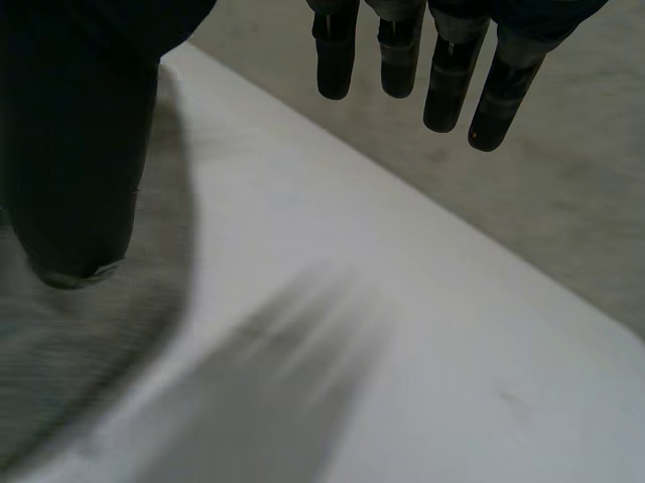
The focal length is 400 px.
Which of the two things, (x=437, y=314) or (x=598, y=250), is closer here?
(x=437, y=314)

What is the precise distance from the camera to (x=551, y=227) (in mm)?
634

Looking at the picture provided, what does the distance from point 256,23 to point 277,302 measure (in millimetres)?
652

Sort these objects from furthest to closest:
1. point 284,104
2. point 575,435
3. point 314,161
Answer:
point 284,104 > point 314,161 > point 575,435

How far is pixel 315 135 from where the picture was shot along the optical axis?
69.8 cm

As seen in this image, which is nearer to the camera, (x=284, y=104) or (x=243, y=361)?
(x=243, y=361)

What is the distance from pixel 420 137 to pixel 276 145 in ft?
0.874

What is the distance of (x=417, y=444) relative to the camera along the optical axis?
25.6cm

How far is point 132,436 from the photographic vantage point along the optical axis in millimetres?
186

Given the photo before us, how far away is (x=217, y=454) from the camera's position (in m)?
0.197

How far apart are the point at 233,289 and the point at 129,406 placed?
113 mm

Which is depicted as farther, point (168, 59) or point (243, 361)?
point (168, 59)

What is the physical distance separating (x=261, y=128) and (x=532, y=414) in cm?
48.8

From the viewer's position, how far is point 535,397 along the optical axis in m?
0.355

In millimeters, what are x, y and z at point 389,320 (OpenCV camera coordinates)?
(62, 72, 349)

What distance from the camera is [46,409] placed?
0.179 metres

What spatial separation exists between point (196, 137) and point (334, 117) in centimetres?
34.4

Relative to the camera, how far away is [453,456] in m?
0.261

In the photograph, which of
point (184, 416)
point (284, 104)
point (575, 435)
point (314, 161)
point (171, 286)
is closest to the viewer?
point (184, 416)

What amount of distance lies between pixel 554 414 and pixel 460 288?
157mm

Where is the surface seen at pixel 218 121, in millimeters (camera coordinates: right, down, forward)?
(-137, -159, 537)

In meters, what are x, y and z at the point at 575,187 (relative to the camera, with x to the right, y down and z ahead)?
(0.393, -0.077, 0.602)

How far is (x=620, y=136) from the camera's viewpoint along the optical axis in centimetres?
55.9
